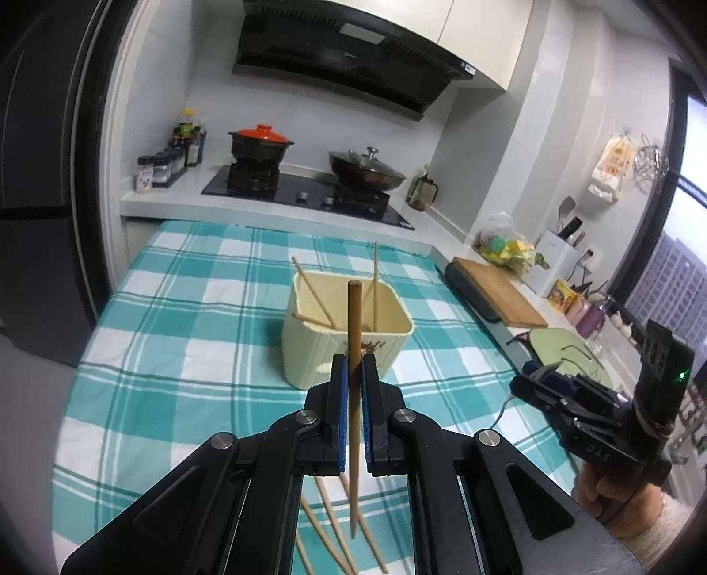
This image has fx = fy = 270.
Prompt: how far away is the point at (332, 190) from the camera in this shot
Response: 1093 mm.

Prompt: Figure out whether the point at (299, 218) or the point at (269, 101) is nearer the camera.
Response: The point at (299, 218).

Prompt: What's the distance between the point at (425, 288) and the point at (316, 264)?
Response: 312 mm.

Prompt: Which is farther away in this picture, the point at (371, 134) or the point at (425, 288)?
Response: The point at (371, 134).

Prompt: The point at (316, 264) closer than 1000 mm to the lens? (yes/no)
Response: Yes.

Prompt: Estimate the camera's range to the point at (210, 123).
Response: 926 mm.

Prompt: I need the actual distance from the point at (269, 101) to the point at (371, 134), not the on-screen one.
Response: 511 mm.

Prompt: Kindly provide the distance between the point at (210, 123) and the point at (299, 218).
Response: 746 mm.

